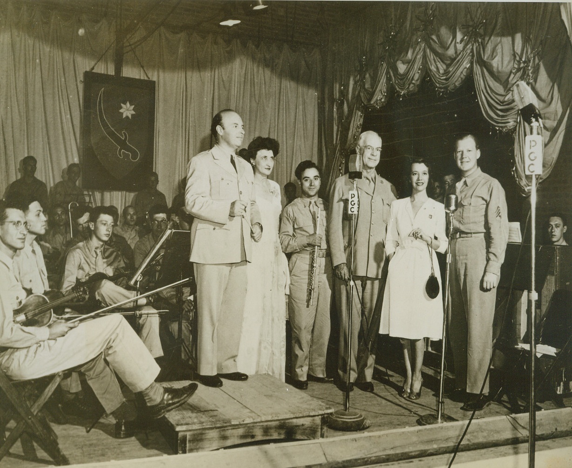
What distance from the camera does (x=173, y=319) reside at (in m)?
4.21

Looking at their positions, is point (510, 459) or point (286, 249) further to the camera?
point (286, 249)

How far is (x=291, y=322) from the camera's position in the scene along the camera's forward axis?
4.21 metres

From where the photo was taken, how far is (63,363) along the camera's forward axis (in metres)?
2.95

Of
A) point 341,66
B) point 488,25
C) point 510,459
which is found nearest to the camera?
point 510,459

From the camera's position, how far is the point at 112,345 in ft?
10.2

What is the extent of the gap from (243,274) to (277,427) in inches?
42.3

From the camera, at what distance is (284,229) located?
4.31 m

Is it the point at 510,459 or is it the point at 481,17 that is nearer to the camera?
the point at 510,459

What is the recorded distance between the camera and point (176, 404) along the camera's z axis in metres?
3.12

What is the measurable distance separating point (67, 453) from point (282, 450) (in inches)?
46.9

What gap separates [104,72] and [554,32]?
4.59 m

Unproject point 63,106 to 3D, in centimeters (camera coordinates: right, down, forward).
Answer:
(-255, -146, 594)

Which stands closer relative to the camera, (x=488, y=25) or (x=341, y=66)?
(x=488, y=25)

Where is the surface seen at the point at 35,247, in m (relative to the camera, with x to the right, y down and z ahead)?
(-1.53, 0.08, 3.17)

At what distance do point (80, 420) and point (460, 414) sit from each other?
2.54 m

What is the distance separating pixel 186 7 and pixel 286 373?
4441mm

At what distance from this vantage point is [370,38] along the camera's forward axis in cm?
502

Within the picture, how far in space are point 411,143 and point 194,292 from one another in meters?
2.40

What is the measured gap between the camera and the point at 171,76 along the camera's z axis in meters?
6.52

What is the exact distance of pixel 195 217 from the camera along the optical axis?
142 inches

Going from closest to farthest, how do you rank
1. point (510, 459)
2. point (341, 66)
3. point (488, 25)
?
point (510, 459) < point (488, 25) < point (341, 66)

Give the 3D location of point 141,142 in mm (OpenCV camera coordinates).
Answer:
(-1523, -967, 5484)
